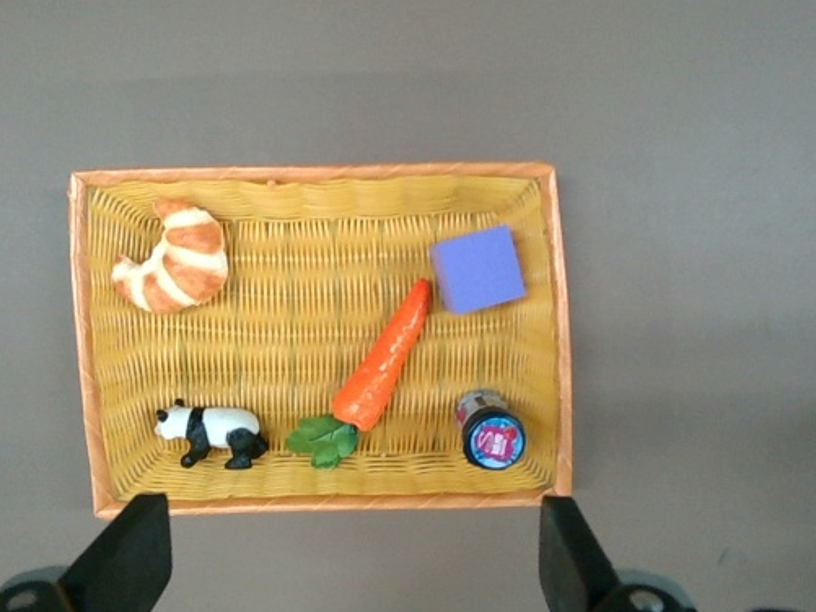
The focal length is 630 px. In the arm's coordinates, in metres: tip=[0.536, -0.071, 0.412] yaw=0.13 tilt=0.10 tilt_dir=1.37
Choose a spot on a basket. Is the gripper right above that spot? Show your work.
Basket: at (329, 243)
Where the gripper would land: (369, 370)
Offset right in the image ≈ -0.035 m
Offset up in the image ≈ 0.111 m
Image right, in the arm's axes = (cos(yaw), sin(yaw)) = (cos(0.13), sin(0.13)) = (0.992, 0.130)
Image up, in the arm's axes = (-sin(yaw), cos(yaw)) = (-0.130, 0.992)
Move = offset right * image right + offset up * image up = -0.035 * (0.992, 0.130) + 0.111 * (-0.130, 0.992) = (-0.049, 0.106) m
Target = tip + move = (0.536, -0.071) + (-0.049, 0.106) = (0.487, 0.035) m
Length of the move = sqrt((-0.049)^2 + 0.106^2) = 0.117 m
Lined up (within 0.02 m)? 0.117 >= 0.02, so no
